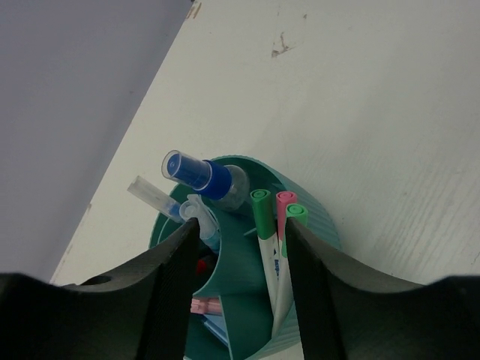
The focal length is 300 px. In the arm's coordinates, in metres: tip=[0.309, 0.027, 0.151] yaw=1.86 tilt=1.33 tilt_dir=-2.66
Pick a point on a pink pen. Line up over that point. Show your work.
Pink pen: pixel (283, 206)
Going straight down, the gripper lands at: (279, 231)
Offset right in the picture ≈ 0.007 m
Offset up in the picture ≈ 0.013 m
Picture right, in the arm's axes = (cos(yaw), sin(yaw)) = (cos(1.86), sin(1.86)) = (-0.285, 0.958)
Picture up, in the arm's axes = (-sin(yaw), cos(yaw)) = (-0.958, -0.285)
Move = offset right × picture right + offset up × picture up = 0.007 × (-0.285, 0.958) + 0.013 × (-0.958, -0.285) = (-0.014, 0.003) m
Target = tip + move = (0.309, 0.027) + (-0.014, 0.003) = (0.295, 0.030) m
Length of the move = √((-0.014)² + 0.003²) = 0.014 m
Lined up before moving (within 0.02 m)? 0.014 < 0.02, so yes
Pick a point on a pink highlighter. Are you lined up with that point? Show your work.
Pink highlighter: pixel (204, 305)
Going straight down, the gripper lands at: (279, 231)
Offset right in the picture ≈ -0.079 m
Offset up in the picture ≈ -0.041 m
Picture right, in the arm's axes = (cos(yaw), sin(yaw)) = (cos(1.86), sin(1.86)) = (-0.285, 0.958)
Picture up, in the arm's axes = (-sin(yaw), cos(yaw)) = (-0.958, -0.285)
Move = offset right × picture right + offset up × picture up = -0.079 × (-0.285, 0.958) + (-0.041) × (-0.958, -0.285) = (0.062, -0.064) m
Target = tip + move = (0.309, 0.027) + (0.062, -0.064) = (0.371, -0.037) m
Length of the move = √(0.062² + (-0.064)²) = 0.089 m
Lined up (within 0.02 m)? 0.089 ≥ 0.02, so no
